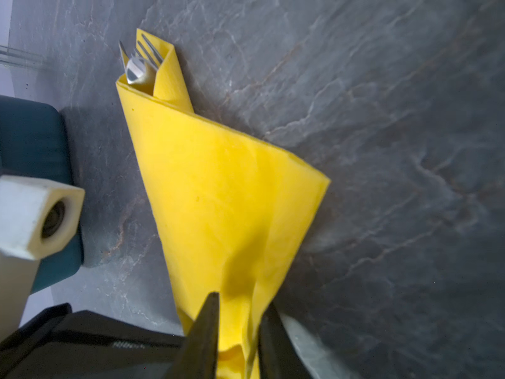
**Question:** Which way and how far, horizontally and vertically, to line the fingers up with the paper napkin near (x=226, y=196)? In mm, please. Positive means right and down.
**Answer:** -4, -38

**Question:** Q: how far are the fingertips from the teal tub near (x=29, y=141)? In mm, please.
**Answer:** 298

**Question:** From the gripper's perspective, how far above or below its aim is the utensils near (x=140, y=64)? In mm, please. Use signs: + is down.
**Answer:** -89

